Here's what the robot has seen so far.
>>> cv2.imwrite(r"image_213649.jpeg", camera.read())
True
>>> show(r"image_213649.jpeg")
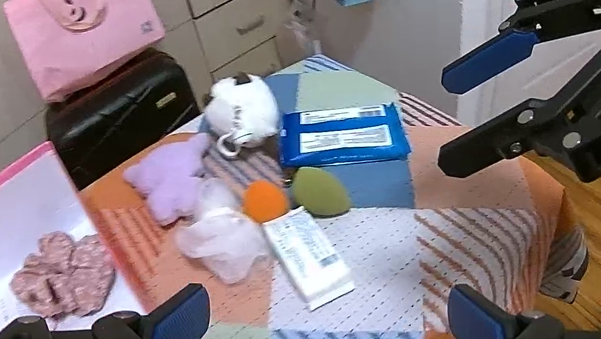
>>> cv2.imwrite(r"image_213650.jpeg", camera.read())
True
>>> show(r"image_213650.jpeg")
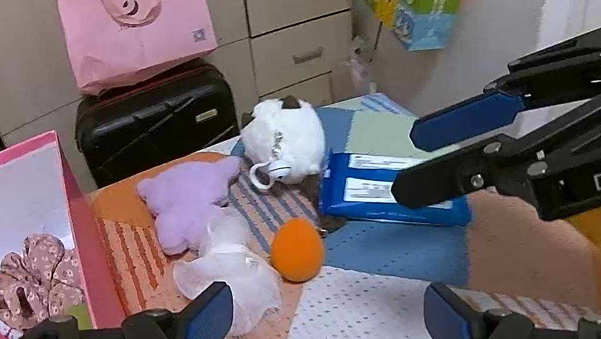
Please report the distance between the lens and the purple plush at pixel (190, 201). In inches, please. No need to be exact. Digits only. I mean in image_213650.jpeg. 14
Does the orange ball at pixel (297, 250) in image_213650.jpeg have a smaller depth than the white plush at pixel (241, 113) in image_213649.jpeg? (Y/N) Y
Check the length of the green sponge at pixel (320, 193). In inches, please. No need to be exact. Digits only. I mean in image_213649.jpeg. 2
